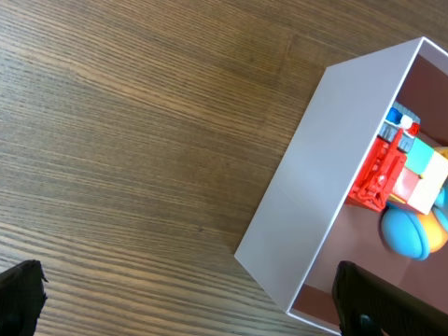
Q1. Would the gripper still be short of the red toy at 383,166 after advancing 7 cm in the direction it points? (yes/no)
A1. yes

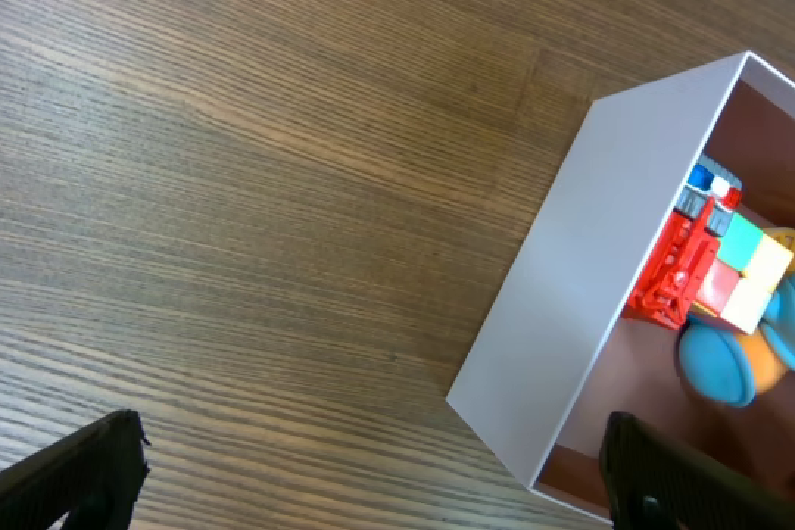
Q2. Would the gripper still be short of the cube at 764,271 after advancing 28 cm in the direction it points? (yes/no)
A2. no

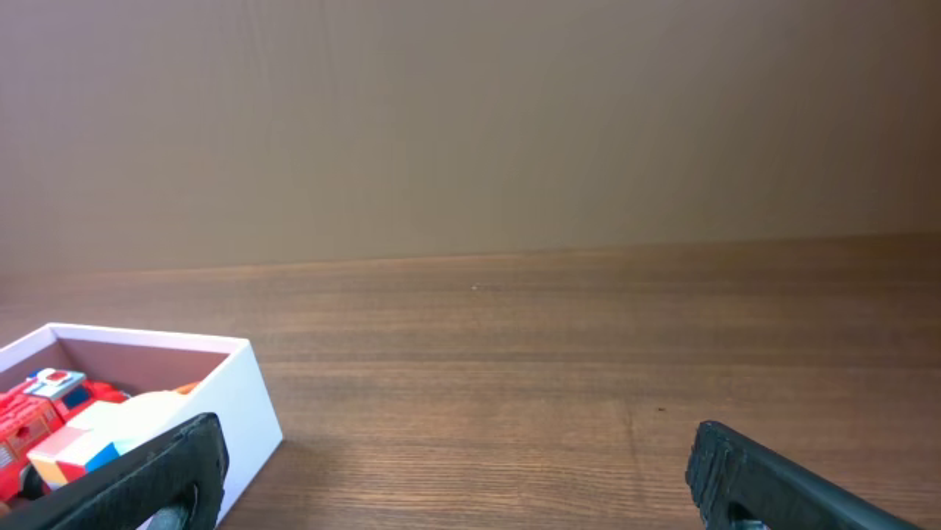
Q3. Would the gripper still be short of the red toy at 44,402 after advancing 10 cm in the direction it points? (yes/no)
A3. yes

